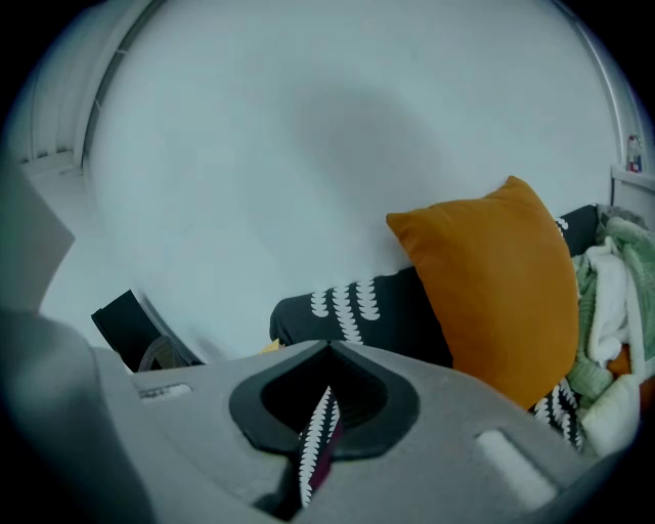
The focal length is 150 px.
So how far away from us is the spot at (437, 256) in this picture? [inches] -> It's roughly 8.5in from the lens.
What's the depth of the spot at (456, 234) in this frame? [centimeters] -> Close to 19.9cm.
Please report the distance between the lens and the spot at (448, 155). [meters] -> Maybe 0.247m.
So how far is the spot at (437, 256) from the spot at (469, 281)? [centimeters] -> They're about 6.3cm apart.
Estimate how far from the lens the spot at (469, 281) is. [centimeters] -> Its depth is about 18.3cm.
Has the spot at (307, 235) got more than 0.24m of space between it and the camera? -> Yes.
